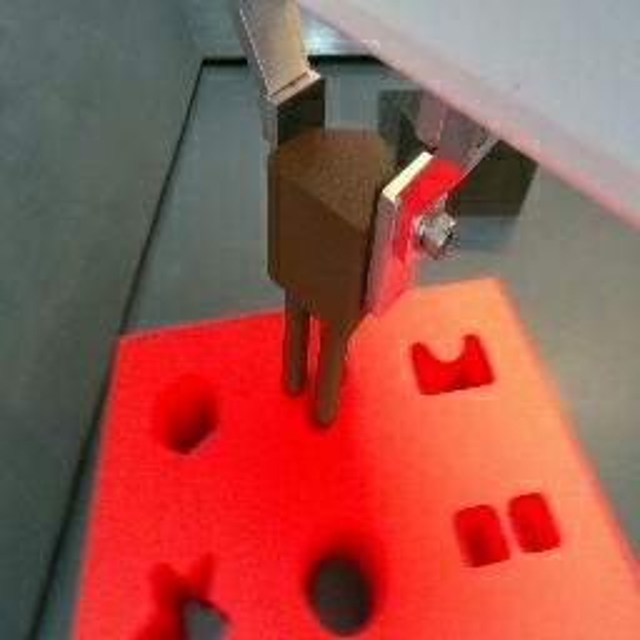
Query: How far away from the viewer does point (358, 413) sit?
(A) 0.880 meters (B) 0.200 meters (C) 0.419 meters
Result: B
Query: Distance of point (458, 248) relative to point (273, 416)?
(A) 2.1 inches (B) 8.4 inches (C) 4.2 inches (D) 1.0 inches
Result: B
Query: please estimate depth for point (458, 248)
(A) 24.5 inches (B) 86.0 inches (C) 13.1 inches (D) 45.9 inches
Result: C
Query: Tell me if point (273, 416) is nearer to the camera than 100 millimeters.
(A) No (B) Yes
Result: A
